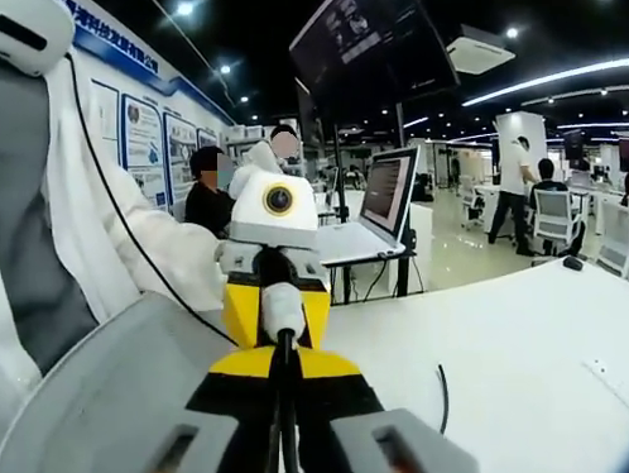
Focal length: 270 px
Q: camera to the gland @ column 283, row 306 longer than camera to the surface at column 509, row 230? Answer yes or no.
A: no
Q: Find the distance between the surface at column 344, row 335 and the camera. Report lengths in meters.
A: 0.54
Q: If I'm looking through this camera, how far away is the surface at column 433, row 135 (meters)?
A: 5.12
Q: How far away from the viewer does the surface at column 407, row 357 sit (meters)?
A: 0.45
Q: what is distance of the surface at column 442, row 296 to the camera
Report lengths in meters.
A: 0.65
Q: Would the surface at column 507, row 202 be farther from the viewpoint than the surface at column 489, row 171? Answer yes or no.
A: no
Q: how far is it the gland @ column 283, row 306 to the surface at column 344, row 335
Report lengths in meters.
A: 0.45
